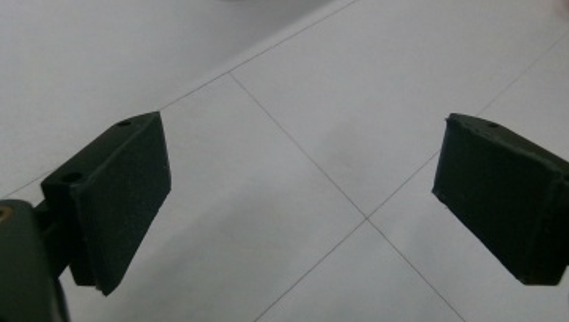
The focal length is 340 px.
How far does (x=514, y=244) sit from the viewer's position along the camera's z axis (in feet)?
0.239

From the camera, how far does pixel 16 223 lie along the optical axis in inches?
2.39

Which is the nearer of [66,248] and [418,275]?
[66,248]

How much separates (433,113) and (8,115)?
188 millimetres

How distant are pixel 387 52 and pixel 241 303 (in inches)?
5.61

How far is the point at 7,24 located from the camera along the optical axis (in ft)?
0.522

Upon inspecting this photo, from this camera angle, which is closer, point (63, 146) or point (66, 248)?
point (66, 248)

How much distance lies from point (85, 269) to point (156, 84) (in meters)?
0.104

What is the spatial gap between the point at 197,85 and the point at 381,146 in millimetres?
88

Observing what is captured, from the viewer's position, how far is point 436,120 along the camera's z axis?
6.46 inches

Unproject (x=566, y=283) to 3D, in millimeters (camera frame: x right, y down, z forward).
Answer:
(106, 46, 129)

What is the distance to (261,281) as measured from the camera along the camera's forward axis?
120 mm

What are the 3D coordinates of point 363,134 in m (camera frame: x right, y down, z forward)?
(0.036, -0.012, 0.155)

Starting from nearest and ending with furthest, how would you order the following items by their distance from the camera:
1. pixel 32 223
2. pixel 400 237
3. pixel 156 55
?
pixel 32 223, pixel 400 237, pixel 156 55

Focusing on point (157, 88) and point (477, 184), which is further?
point (157, 88)

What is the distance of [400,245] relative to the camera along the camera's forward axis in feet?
0.436

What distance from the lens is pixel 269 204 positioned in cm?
13.4

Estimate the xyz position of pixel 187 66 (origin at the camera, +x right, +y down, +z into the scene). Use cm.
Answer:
(-4.6, -4.5, 16.0)

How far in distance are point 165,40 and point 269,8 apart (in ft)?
0.192

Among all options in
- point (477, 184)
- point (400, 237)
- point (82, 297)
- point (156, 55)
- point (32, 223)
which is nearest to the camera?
point (32, 223)

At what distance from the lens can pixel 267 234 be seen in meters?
0.128

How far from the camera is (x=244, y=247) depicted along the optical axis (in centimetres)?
12.5

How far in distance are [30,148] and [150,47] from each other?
0.225 feet
